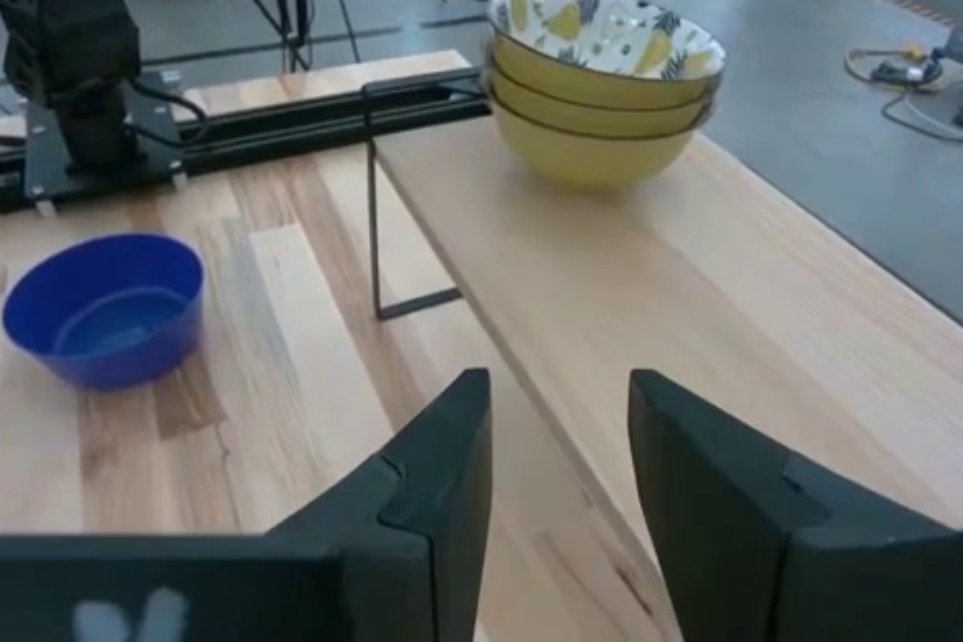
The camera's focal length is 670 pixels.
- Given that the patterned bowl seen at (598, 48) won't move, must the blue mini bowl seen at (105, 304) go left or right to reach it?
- Right
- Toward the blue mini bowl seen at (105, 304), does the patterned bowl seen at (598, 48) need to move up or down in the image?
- Down
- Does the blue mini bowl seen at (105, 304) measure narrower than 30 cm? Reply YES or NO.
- YES
